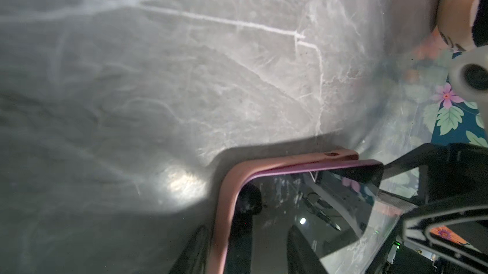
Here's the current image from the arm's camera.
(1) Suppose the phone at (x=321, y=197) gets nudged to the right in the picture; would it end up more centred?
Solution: no
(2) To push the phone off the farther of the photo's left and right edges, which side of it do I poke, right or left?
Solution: right
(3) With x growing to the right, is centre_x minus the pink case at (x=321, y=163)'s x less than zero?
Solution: yes
